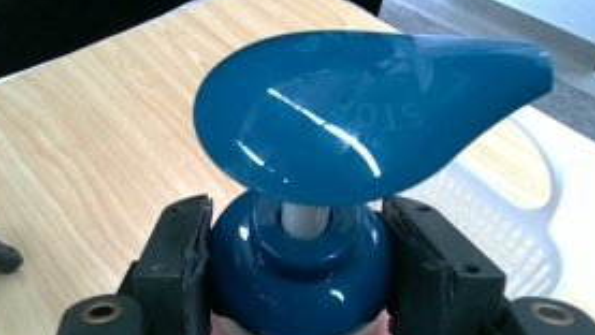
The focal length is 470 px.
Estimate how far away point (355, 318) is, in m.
0.081
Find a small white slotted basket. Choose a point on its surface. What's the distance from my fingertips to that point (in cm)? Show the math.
Where the fingertips would meet: at (291, 232), depth ~ 11.2 cm
Small white slotted basket: at (508, 226), depth ~ 26.0 cm
Ahead = object depth - fingertip depth = 26.0 - 11.2 = 14.8 cm
Right of the fingertips ~ 13.3 cm
Down from the fingertips ~ 0.5 cm
Total distance = sqrt(ahead**2 + right**2 + down**2) = sqrt(14.8**2 + 13.3**2 + 0.5**2) = 19.9 cm
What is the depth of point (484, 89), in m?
0.060
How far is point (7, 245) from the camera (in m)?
0.354
